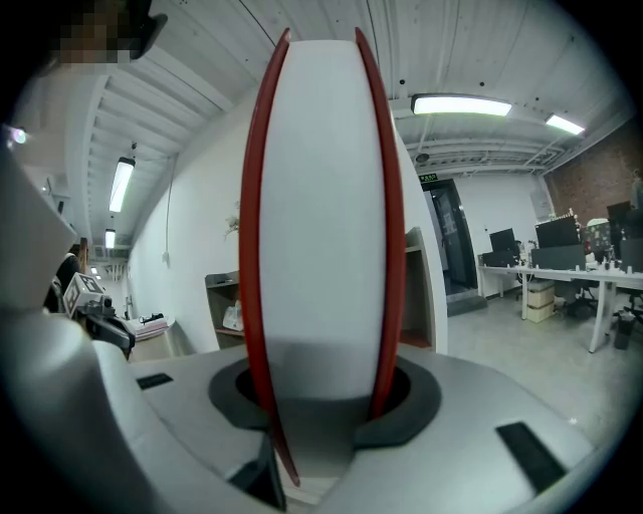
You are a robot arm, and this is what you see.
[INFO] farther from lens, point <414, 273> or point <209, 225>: point <209, 225>
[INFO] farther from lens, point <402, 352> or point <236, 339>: point <236, 339>
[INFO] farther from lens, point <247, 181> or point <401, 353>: point <401, 353>
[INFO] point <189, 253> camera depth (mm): 914
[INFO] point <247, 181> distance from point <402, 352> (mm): 111
